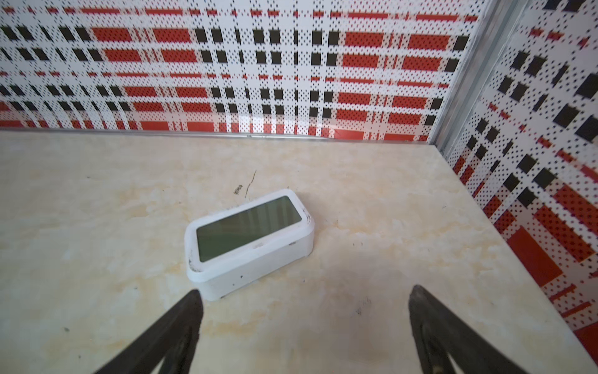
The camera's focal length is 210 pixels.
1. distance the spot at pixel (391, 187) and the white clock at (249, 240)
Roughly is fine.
25 centimeters
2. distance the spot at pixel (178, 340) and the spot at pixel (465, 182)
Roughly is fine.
51 centimeters
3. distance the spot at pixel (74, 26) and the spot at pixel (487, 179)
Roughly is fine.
80 centimeters
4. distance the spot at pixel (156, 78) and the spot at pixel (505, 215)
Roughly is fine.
69 centimeters
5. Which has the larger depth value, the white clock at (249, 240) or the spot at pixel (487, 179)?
the spot at pixel (487, 179)
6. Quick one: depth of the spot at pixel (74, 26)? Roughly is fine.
39 centimeters
